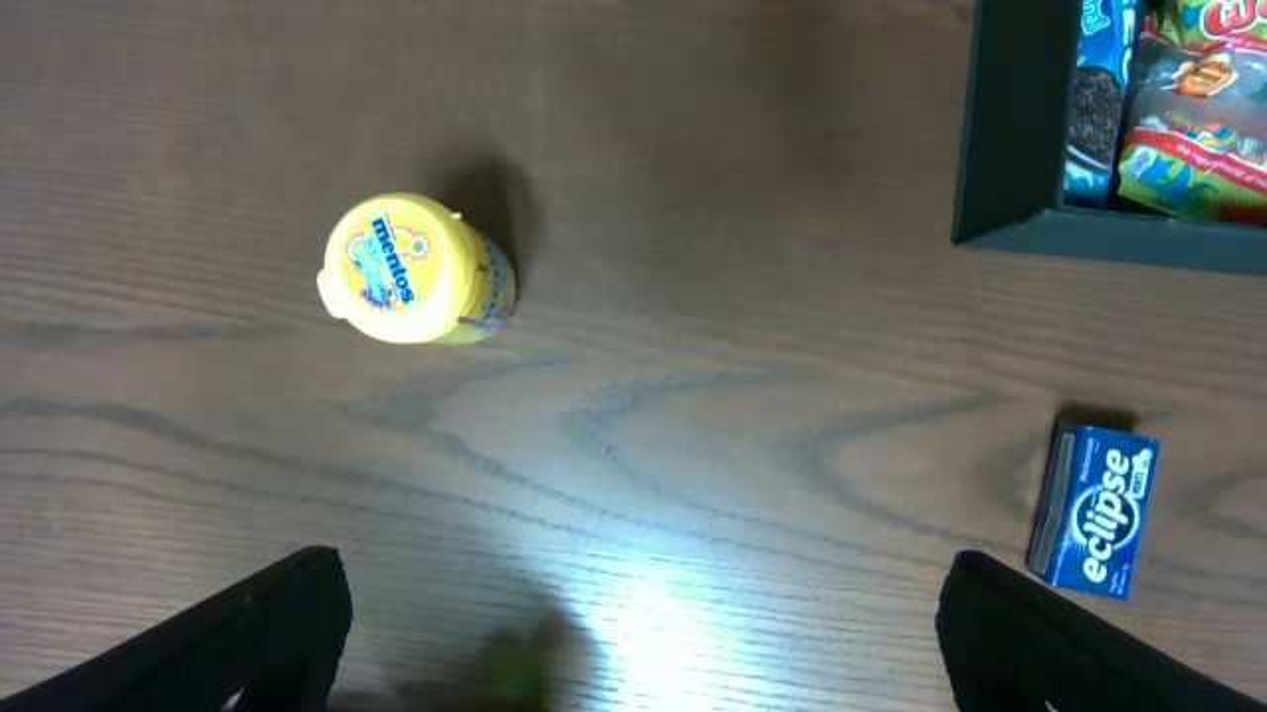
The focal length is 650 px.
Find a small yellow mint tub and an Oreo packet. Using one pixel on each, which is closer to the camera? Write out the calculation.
Small yellow mint tub: at (416, 279), depth ≈ 23.2 cm
Oreo packet: at (1115, 42), depth ≈ 26.9 cm
Comparison: 23.2 < 26.9
Closer: small yellow mint tub
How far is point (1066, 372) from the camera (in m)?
0.315
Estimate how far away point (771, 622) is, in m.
0.321
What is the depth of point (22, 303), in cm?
33.3
